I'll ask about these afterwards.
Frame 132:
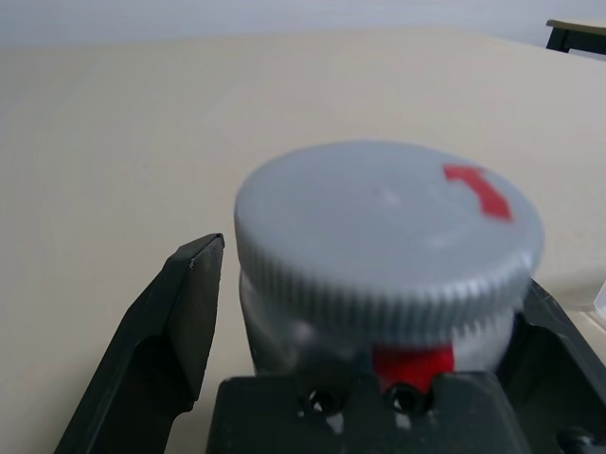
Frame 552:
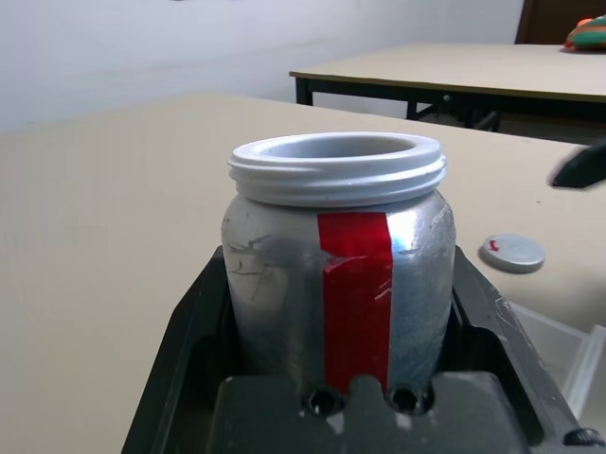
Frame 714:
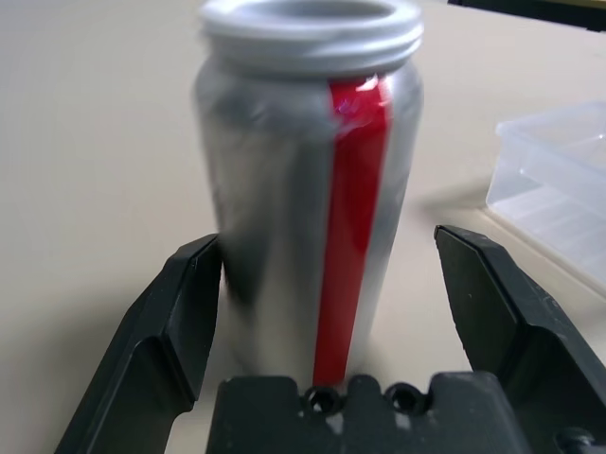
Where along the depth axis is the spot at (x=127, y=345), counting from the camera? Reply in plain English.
Roughly 0.076 m from the viewpoint.
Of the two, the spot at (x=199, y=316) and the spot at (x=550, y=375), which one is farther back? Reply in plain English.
The spot at (x=199, y=316) is the farther one.
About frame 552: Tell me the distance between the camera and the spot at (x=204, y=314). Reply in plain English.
It's roughly 0.084 m from the lens.
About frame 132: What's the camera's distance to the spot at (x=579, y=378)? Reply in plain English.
0.072 m or so.
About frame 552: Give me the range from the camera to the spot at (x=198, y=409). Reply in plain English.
0.074 m.
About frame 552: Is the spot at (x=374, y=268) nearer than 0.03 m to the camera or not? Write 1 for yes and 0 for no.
0
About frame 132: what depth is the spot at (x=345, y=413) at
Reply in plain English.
Roughly 0.059 m from the viewpoint.
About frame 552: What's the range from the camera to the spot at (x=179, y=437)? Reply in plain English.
0.065 m, roughly.
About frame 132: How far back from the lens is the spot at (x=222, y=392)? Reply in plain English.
Maybe 0.064 m.
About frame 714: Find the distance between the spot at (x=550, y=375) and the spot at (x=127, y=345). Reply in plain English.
That's roughly 0.088 m.
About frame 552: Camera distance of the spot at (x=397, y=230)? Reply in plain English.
It's about 0.073 m away.
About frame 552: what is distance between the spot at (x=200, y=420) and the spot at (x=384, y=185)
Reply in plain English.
approx 0.059 m
